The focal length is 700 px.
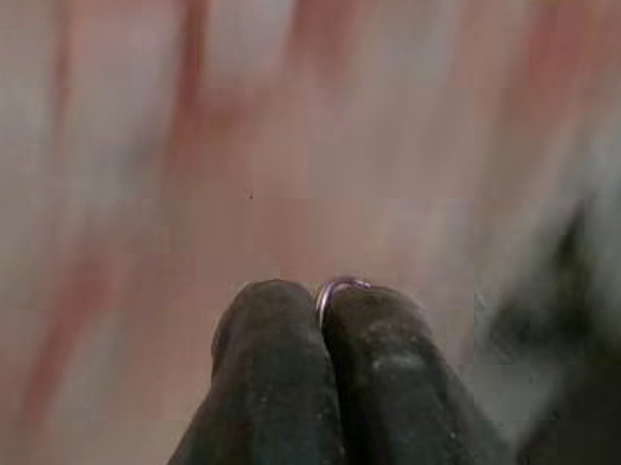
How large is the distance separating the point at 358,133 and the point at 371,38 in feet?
0.10

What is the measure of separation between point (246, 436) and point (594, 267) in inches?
35.42

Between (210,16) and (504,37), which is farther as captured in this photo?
(504,37)

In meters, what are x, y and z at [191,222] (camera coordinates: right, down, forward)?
(-0.038, -0.003, 0.220)

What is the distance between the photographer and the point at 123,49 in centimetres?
17.4

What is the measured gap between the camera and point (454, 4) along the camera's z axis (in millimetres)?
206

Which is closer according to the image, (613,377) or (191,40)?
(191,40)

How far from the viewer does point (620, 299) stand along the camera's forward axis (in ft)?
2.88

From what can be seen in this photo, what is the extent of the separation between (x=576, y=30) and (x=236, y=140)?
0.376 feet

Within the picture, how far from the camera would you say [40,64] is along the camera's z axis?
168 mm

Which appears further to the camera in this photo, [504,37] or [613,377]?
[613,377]

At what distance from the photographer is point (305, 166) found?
0.22 m

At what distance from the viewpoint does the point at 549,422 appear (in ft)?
2.96

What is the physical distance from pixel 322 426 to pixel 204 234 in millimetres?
168

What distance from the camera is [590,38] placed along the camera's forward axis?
0.23m

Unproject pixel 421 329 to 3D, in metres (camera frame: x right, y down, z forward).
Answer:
(0.012, 0.011, 0.080)

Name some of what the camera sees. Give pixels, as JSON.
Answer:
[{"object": "thin key ring", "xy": [338, 286]}]

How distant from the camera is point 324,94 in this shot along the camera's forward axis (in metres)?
0.21
